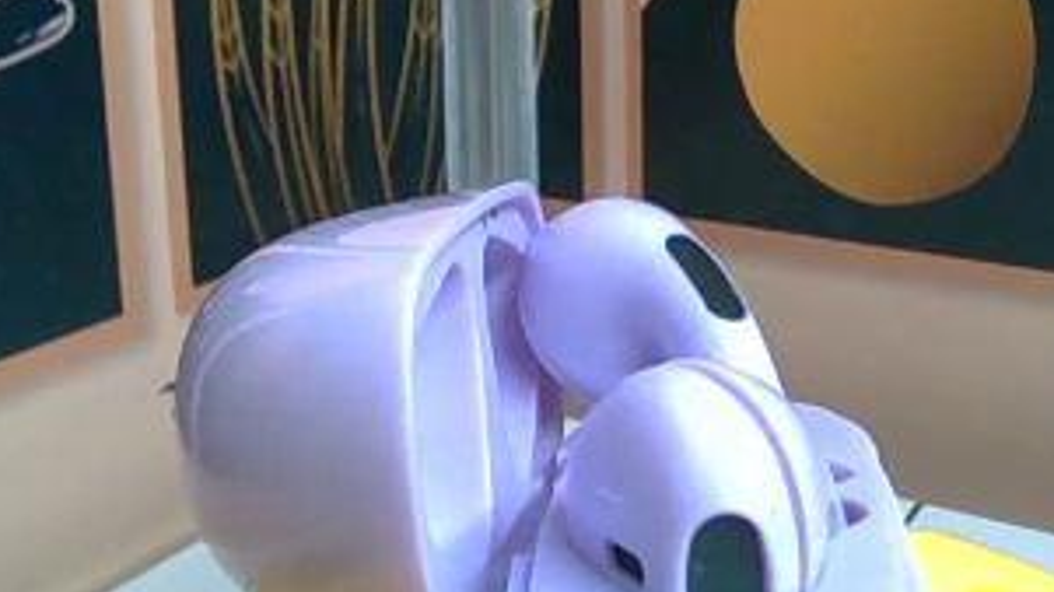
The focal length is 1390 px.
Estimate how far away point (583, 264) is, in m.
0.081
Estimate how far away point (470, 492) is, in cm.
7.4
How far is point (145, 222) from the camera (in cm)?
66.9
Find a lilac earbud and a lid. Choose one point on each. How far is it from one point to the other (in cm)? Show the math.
Lilac earbud: pixel (625, 296), depth ≈ 8.0 cm
Lid: pixel (369, 408), depth ≈ 7.2 cm
Gap across the image ≈ 1.4 cm
Depth gap = 8.0 − 7.2 = 0.8 cm
Total distance = √(gap across the image² + depth gap²) = √(1.4² + 0.8²) = 1.6 cm
